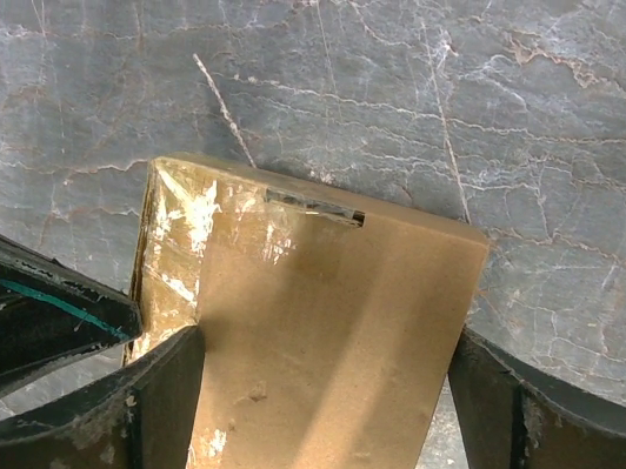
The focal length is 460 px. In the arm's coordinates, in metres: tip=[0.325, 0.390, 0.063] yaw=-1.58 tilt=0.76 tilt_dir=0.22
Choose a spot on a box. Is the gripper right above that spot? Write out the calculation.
Box: pixel (326, 294)
Where the gripper would land: (326, 339)
Error right in the image ≈ 0.003 m
Error up in the image ≈ 0.017 m
Image right, in the arm's axes = (cos(yaw), sin(yaw)) = (cos(-1.58), sin(-1.58)) = (-0.009, -1.000)
Image up, in the arm's axes = (-sin(yaw), cos(yaw)) = (1.000, -0.009)
Move = error right × image right + error up × image up = 0.003 × (-0.009, -1.000) + 0.017 × (1.000, -0.009) = (0.017, -0.003) m
New position = tip + move = (0.325, 0.390) + (0.017, -0.003) = (0.342, 0.387) m
Distance to move = √(0.017² + (-0.003)²) = 0.017 m
Lined up (within 0.02 m)? 0.017 < 0.02, so yes
